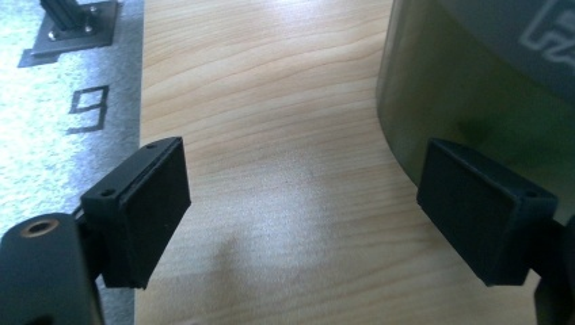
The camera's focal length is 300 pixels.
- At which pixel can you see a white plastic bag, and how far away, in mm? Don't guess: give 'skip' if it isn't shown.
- skip
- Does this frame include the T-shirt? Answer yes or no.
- no
